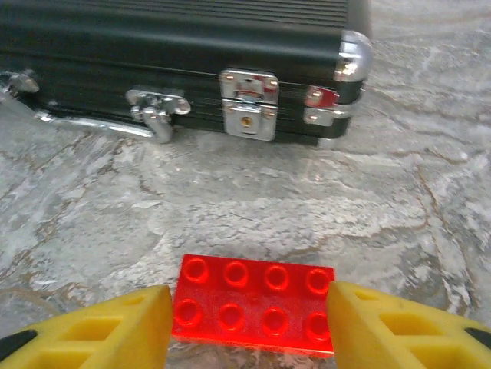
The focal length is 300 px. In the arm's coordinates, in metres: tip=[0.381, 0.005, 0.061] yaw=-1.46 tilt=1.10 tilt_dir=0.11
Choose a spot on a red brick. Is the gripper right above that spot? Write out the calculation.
Red brick: pixel (253, 307)
Where the gripper would land: (250, 315)
Offset right in the image ≈ 0.001 m
Offset up in the image ≈ 0.003 m
Image right, in the arm's axes = (cos(yaw), sin(yaw)) = (cos(-1.46), sin(-1.46)) = (0.111, -0.994)
Image up, in the arm's axes = (-sin(yaw), cos(yaw)) = (0.994, 0.111)
Move = offset right × image right + offset up × image up = 0.001 × (0.111, -0.994) + 0.003 × (0.994, 0.111) = (0.003, -0.001) m
Target = tip + move = (0.381, 0.005) + (0.003, -0.001) = (0.384, 0.004) m
Distance to move = √(0.003² + (-0.001)²) = 0.003 m
Lined up (within 0.02 m)? 0.003 < 0.02, so yes
